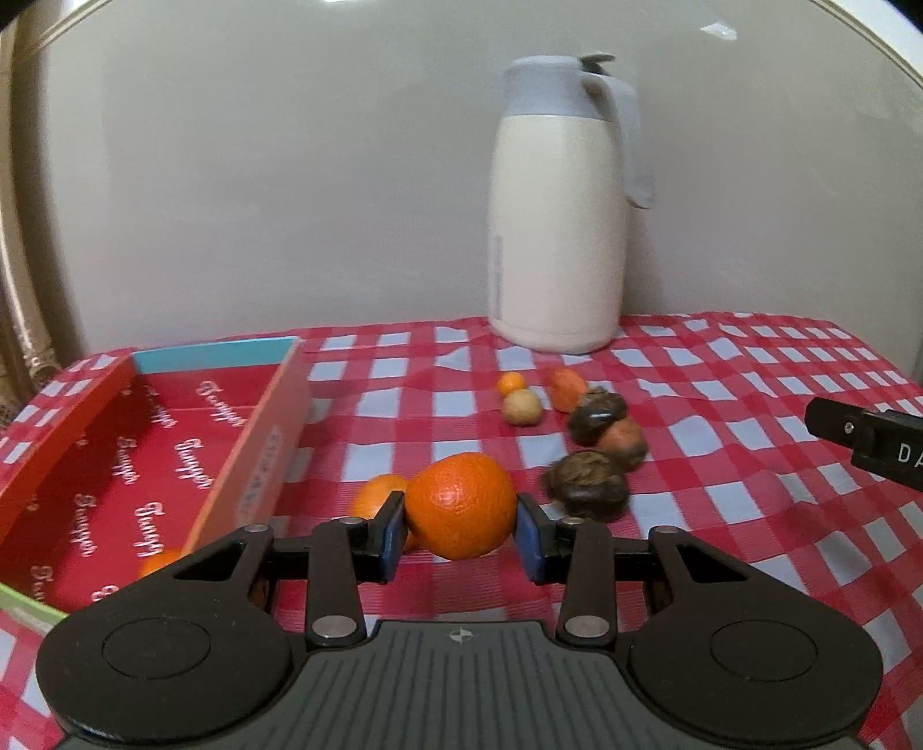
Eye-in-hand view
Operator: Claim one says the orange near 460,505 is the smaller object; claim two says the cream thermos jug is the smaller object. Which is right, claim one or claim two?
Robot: claim one
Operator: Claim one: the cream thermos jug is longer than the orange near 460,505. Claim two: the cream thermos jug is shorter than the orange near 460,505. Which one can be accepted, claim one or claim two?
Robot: claim one
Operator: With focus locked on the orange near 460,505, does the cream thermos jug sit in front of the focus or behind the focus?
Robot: behind the focus
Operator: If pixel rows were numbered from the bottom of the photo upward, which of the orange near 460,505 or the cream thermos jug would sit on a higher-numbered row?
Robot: the cream thermos jug
